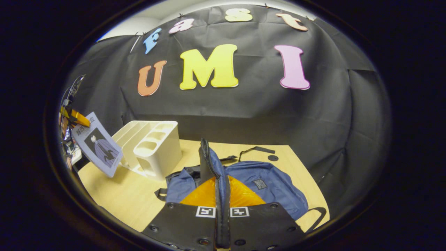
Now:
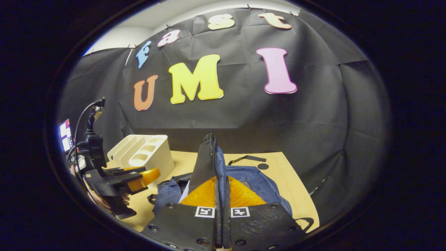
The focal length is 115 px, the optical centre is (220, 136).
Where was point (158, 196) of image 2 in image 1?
[168, 191]
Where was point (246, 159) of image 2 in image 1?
[256, 150]
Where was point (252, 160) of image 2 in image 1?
[262, 151]
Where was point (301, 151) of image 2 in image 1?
[307, 145]
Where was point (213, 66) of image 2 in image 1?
[229, 55]
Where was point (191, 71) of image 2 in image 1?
[205, 58]
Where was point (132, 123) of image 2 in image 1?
[134, 109]
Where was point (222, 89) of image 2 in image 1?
[237, 78]
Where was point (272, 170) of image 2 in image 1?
[282, 162]
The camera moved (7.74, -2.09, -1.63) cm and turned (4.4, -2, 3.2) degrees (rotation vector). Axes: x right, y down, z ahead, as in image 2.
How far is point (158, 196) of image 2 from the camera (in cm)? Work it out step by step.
In image 1: (168, 191)
Lens distortion: too large to triangulate
Estimated depth ≈ 30.1 cm
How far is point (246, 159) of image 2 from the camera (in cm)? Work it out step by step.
In image 1: (256, 150)
Lens distortion: small
Without the rotation = (256, 150) rotated by (-4.4, 2, -3.2) degrees = (262, 157)
Parallax in x = 262 - 246 = 16 px
Pixels from centre = 262 - 220 = 42 px
Depth = (focal length × move right - pixels from centre × move ahead) / parallax = (115 × 7.74 - 42 × (-1.63)) / 16 = (890.1 - (-68.46)) / 16 = 958.56 / 16 = 59.9 cm
